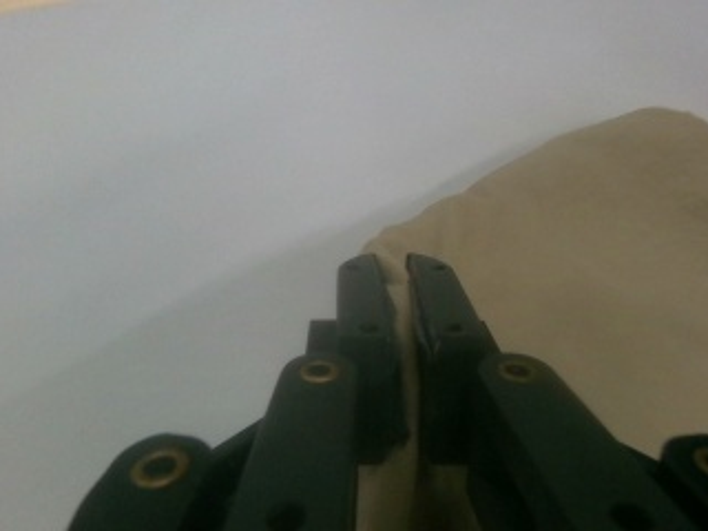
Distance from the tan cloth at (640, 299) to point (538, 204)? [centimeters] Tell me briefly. I get 5.2 centimeters.
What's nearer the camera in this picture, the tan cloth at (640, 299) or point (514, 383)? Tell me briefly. It's point (514, 383).
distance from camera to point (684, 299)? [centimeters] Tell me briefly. Approximately 18.6 centimeters.
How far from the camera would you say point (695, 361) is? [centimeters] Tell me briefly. That's 17.2 centimeters.
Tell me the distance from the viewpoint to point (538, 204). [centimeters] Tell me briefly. I'd say 19.3 centimeters.
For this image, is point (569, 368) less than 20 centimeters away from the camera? Yes.
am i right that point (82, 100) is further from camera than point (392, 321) Yes.
